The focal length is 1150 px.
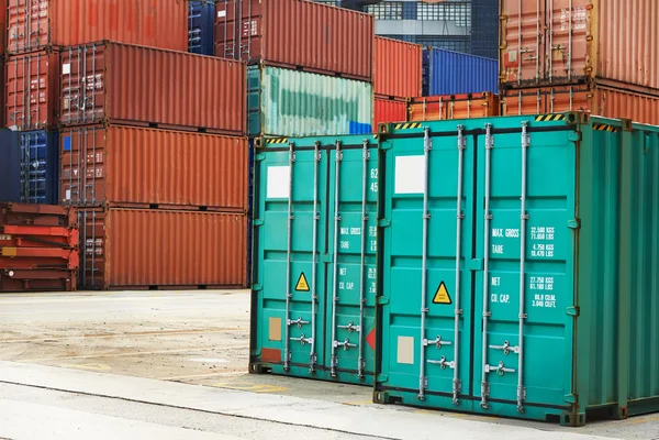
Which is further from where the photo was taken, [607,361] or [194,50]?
[194,50]

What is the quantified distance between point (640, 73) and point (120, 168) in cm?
1835

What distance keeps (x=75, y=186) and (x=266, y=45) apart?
7.51 metres

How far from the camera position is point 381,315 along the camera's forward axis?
11.5 meters

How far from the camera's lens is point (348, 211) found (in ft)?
41.8

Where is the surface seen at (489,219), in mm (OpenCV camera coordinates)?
(1471, -5, 10625)

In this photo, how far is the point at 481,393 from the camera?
10.6 meters

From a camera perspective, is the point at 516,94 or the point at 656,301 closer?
the point at 656,301

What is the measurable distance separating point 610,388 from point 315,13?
95.5 feet

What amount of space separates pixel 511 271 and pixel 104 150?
24962 mm

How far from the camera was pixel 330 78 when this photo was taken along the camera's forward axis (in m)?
38.8

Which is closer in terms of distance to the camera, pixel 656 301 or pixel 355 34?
pixel 656 301

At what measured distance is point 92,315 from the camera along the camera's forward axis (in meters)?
22.8

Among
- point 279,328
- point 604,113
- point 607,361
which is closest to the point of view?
point 607,361

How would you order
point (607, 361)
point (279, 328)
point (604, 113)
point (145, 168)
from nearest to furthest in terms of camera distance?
point (607, 361), point (279, 328), point (604, 113), point (145, 168)

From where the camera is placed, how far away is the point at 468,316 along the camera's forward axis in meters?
10.8

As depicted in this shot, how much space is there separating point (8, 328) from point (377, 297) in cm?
990

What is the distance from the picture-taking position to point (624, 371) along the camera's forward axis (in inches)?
419

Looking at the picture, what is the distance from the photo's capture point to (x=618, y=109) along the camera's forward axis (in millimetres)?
19406

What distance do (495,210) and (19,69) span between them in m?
28.6

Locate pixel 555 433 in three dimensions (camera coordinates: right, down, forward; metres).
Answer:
(1.90, 1.80, 9.73)

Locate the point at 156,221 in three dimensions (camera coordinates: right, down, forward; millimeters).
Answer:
(-5296, 50, 35344)

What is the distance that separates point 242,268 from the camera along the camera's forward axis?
38.1 m
